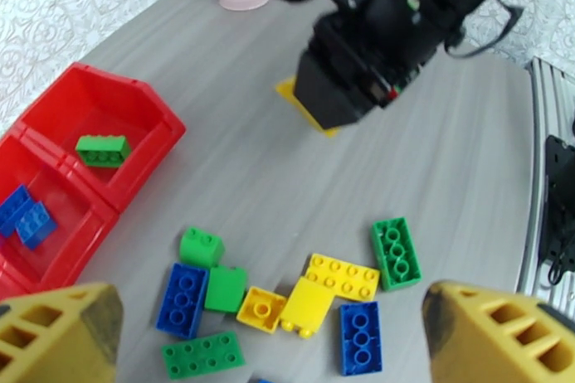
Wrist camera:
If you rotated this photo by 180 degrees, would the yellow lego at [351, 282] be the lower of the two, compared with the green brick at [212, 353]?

Yes.

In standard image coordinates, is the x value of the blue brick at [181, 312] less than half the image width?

Yes.

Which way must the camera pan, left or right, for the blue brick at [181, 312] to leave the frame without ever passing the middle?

Right.

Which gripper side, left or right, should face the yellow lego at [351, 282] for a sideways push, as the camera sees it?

Right.

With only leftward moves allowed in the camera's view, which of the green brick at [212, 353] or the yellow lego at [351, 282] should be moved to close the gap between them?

The yellow lego.

